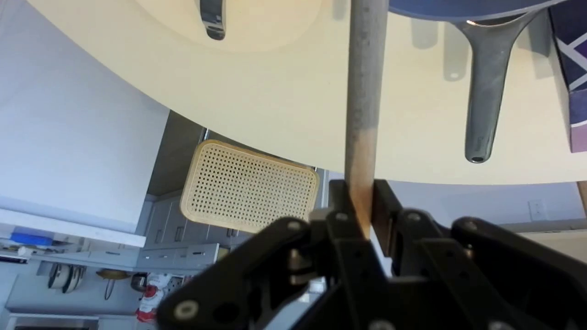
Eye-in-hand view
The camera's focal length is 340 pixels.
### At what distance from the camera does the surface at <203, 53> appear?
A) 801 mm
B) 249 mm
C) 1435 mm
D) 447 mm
D

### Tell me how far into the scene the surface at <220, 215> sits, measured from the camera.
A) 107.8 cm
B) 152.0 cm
A

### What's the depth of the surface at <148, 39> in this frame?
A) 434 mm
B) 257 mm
A

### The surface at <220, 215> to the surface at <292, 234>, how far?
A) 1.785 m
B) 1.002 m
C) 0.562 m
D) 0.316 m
B

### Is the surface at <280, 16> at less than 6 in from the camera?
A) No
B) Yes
A

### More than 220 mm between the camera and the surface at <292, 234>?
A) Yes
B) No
B

